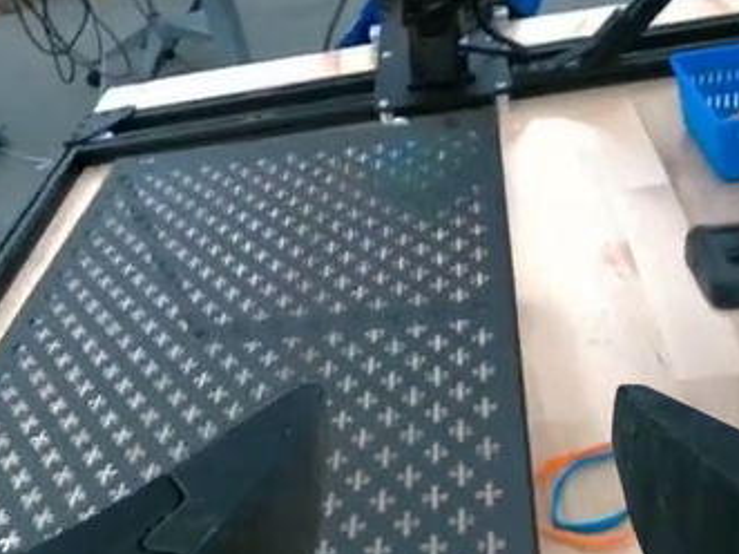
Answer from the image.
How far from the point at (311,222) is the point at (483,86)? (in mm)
Roughly 213 mm in a straight line.
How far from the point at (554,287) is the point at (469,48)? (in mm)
Roughly 307 mm in a straight line.
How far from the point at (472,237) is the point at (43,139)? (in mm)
Roughly 2749 mm in a straight line.
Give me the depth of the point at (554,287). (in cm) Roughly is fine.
Maybe 47 cm.
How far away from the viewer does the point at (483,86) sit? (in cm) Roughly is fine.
I'd estimate 66 cm.
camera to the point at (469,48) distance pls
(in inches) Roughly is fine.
The depth is 27 in.
